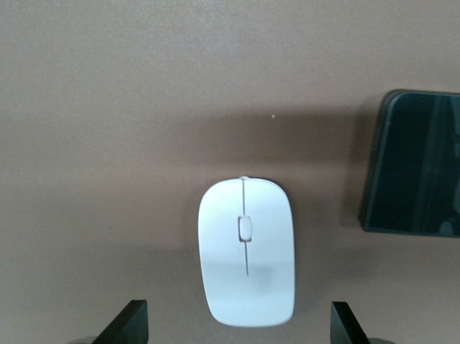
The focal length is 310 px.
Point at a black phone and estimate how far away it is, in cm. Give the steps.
Pixel: (437, 163)
Edges: (432, 236), (442, 93)
Apparent span = √((442 - 432)² + (236 - 93)²) = 143 px
Real span ≈ 8.4 cm
Depth = focal length · real span / apparent span = 310 · 8.4 / 143 = 18.2 cm
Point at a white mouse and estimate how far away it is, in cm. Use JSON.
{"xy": [246, 252], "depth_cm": 19.6}
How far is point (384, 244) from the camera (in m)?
0.206
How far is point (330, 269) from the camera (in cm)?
21.5
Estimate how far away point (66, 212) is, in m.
0.203
